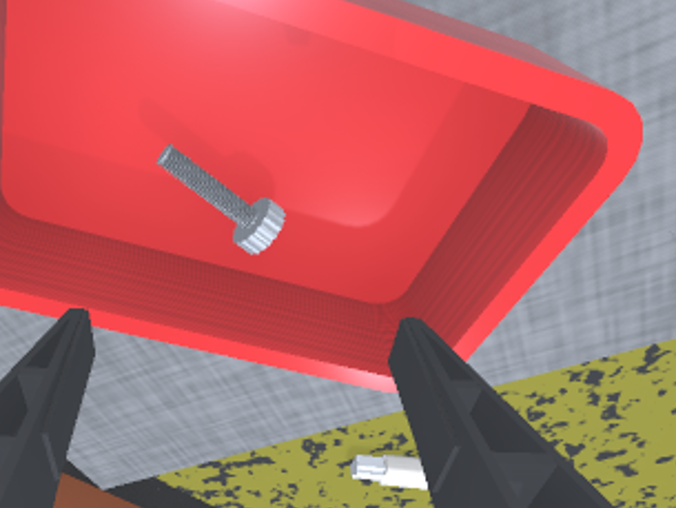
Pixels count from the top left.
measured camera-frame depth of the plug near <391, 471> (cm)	28.2
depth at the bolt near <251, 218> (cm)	17.2
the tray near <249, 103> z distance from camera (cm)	16.3
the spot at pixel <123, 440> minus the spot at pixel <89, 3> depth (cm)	11.7
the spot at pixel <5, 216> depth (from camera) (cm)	15.9
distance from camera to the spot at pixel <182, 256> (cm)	19.0
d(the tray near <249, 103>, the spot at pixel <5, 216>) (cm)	9.4
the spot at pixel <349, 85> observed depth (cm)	16.7
